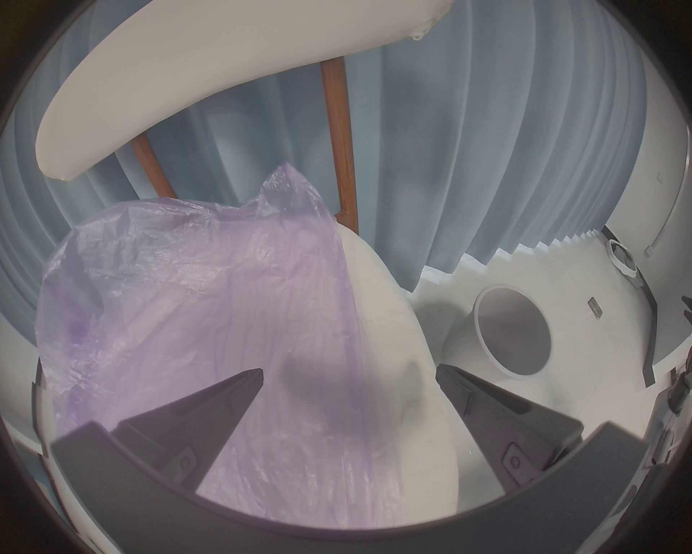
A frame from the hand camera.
- Depth to the point at (363,336), please.
a. 14 cm
b. 7 cm
- a.
- Depth to the point at (419,372), please.
a. 37 cm
b. 7 cm
c. 12 cm
d. 21 cm
- c.
- Depth to the point at (415,390), please.
a. 4 cm
b. 11 cm
c. 2 cm
d. 7 cm
- b.
- Depth to the point at (419,408), please.
a. 5 cm
b. 11 cm
- b.
- Depth to the point at (389,337), please.
a. 4 cm
b. 14 cm
c. 7 cm
- b.
- Depth to the point at (339,114), please.
a. 38 cm
b. 19 cm
- b.
